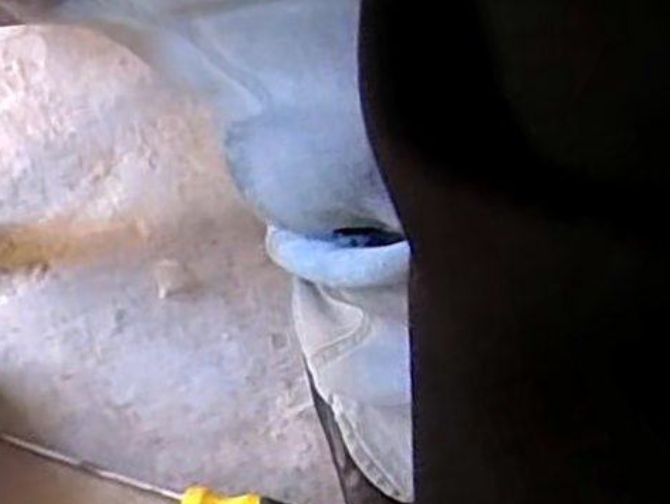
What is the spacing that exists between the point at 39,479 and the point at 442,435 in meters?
0.532

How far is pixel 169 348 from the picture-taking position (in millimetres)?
654

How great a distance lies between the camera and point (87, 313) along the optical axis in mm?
673

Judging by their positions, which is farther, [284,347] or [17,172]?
[17,172]

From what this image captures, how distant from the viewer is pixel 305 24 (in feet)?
0.721

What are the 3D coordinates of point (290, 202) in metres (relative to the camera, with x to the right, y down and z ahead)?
(-0.011, -0.012, 0.238)

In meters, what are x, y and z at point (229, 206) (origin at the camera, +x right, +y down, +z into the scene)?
(-0.078, -0.033, 0.707)

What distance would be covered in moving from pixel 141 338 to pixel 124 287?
0.140 ft

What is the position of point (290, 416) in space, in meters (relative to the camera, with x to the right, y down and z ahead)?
(-0.029, 0.108, 0.620)

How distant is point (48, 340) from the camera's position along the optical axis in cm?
66.8

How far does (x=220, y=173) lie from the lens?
715mm

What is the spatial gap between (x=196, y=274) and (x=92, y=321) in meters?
0.078

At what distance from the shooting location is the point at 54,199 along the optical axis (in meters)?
0.722

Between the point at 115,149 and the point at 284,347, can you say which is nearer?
the point at 284,347

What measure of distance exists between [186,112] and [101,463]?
10.91 inches

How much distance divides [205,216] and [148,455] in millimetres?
181

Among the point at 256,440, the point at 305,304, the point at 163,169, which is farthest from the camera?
the point at 163,169

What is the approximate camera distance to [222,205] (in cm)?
70.6

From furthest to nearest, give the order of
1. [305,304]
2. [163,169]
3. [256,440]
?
[163,169] > [256,440] > [305,304]

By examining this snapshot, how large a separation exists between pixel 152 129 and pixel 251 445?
0.268m

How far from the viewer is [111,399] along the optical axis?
64.0 centimetres

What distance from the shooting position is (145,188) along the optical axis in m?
0.717

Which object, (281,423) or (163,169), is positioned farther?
(163,169)
